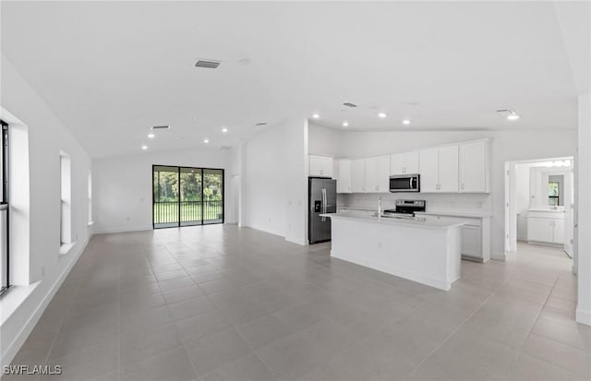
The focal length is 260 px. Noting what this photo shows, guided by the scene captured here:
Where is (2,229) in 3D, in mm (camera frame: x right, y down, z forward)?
(-2756, 365, 2447)

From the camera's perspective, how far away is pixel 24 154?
101 inches

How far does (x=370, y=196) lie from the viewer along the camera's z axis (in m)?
7.43

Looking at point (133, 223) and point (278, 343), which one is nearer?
point (278, 343)

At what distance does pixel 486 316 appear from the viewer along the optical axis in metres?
2.81

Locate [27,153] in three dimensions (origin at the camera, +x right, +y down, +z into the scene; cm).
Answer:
(-266, -37, 258)

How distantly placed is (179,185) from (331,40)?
9137 millimetres

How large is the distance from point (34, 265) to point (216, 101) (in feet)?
10.3

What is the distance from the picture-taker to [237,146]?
1018 centimetres

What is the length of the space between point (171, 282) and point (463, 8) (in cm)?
453

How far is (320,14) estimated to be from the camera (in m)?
2.04

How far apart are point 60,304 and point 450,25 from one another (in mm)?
4986

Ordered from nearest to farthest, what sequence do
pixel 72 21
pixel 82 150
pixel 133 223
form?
pixel 72 21, pixel 82 150, pixel 133 223

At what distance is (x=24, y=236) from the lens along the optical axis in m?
2.56

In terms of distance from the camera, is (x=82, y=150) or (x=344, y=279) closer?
(x=344, y=279)

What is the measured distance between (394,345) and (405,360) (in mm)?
200

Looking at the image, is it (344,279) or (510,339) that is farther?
(344,279)

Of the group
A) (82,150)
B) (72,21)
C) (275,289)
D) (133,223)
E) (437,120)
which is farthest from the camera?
(133,223)

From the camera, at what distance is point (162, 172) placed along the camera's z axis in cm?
968

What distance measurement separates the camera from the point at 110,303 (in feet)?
10.4

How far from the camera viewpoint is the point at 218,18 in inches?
82.4

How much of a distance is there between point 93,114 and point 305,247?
15.7ft

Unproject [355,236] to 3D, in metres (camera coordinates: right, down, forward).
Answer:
(1.13, 0.88, 4.95)
